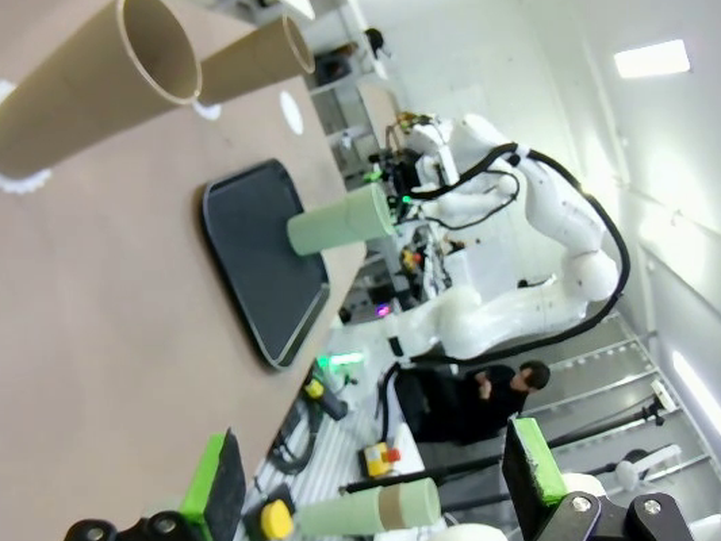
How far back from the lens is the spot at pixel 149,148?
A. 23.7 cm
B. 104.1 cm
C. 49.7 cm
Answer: C
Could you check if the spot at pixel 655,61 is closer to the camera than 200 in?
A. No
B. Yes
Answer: B
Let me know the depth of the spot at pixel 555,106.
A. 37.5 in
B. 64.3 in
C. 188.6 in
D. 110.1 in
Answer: C
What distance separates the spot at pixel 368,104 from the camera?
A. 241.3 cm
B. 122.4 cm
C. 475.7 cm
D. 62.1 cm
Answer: A
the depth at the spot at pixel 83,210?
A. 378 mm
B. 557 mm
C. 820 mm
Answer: A
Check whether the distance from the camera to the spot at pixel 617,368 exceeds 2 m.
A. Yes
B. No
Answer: A
